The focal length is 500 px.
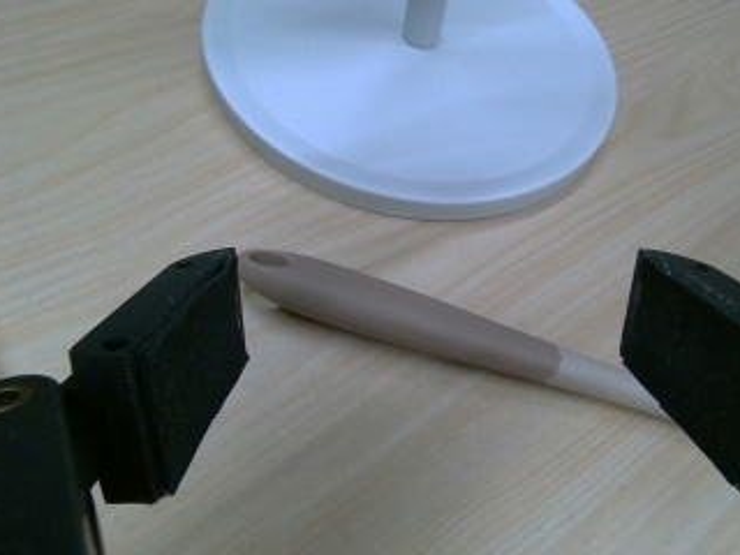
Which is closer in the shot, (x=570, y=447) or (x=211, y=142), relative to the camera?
(x=570, y=447)

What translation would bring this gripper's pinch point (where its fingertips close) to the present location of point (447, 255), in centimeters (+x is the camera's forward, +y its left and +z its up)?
(9.5, -1.5, 1.1)

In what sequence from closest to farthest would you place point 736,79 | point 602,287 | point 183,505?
point 183,505, point 602,287, point 736,79

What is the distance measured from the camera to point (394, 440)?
0.554 feet

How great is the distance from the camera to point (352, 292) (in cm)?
17.5

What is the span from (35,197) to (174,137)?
0.057 meters

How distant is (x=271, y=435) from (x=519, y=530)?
0.282ft

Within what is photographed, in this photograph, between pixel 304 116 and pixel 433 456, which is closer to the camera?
pixel 433 456

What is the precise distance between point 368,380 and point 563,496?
7.7 cm

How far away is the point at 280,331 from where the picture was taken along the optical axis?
18.4cm

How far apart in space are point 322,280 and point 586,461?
0.112 meters

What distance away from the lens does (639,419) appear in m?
0.181

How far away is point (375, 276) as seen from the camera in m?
0.198

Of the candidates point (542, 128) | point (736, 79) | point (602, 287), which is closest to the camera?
point (602, 287)

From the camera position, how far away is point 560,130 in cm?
23.4

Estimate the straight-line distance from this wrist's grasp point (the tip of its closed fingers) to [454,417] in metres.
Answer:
0.080

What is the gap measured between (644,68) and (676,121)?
0.139 feet

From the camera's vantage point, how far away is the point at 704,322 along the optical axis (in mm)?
78

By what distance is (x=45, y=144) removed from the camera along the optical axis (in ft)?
0.697

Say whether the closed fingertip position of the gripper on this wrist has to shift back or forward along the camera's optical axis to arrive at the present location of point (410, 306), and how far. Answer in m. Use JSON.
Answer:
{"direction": "forward", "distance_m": 0.065}

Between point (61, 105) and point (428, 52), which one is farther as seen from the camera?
point (428, 52)

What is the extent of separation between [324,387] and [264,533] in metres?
0.048

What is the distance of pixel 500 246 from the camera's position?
211mm

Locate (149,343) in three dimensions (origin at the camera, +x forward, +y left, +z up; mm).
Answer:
(72, 30, -9)

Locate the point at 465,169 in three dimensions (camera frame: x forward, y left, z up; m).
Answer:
(0.216, -0.042, 0.047)

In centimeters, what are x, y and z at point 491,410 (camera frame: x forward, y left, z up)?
(17.7, -4.4, -4.8)

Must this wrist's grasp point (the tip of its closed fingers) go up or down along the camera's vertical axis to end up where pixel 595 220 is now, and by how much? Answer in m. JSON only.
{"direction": "up", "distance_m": 0.028}
